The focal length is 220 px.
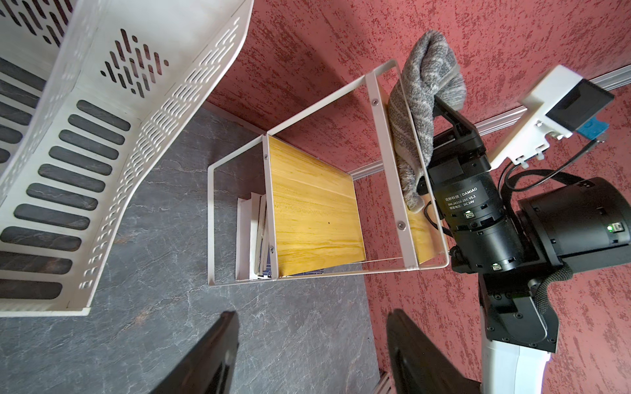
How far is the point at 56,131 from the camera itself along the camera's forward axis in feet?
0.882

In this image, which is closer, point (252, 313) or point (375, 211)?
point (252, 313)

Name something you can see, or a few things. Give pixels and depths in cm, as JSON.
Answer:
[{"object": "bookshelf", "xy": [317, 204], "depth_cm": 40.7}, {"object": "cloth", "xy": [415, 103], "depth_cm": 21.9}]

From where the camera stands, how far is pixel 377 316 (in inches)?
34.12

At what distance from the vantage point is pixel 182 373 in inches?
2.47

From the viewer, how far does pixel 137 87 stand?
0.296 metres

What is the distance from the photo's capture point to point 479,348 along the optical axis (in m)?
0.675

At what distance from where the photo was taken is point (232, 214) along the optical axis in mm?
446

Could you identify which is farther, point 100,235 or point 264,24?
point 264,24

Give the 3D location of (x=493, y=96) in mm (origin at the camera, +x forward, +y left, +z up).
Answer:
(609, -498, 257)

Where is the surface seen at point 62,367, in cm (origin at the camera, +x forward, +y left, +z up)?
(23.2, 26.4, -16.9)

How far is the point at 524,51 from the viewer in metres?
0.465

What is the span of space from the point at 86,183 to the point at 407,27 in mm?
529

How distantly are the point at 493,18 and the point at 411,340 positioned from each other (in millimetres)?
536

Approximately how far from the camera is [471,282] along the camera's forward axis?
713mm

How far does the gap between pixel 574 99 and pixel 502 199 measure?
0.309 ft

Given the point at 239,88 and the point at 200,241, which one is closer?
the point at 200,241

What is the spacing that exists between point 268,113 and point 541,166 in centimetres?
80.7
